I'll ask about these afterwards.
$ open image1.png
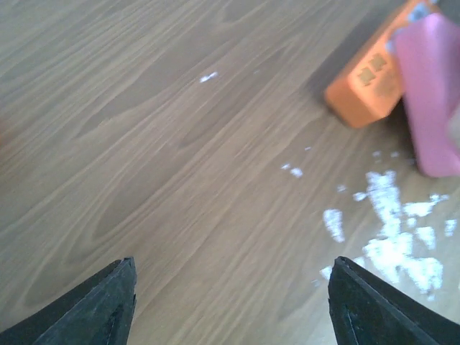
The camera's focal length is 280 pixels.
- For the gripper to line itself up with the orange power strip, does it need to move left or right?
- Right
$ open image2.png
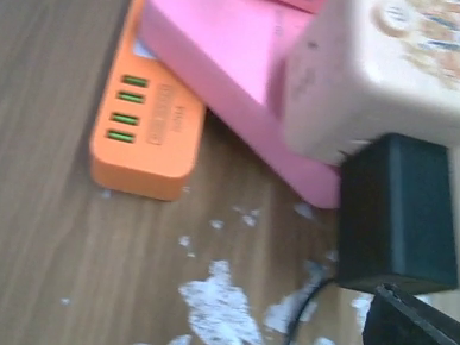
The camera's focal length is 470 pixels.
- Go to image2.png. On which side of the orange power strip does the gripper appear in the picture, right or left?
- Right
